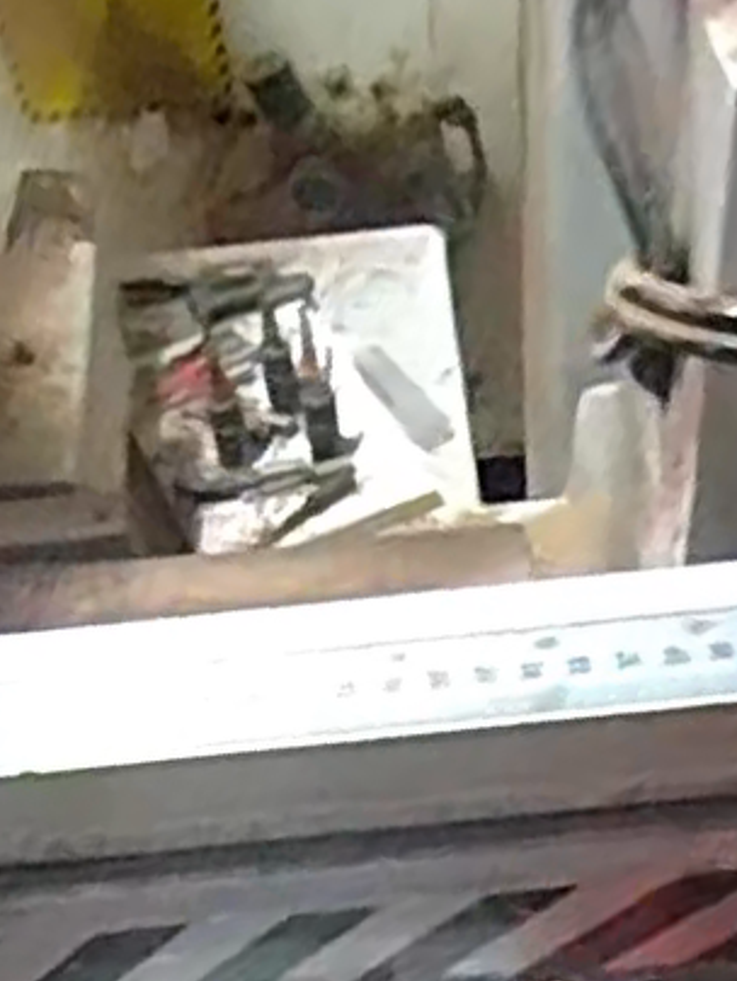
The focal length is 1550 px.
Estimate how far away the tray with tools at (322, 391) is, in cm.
86.9
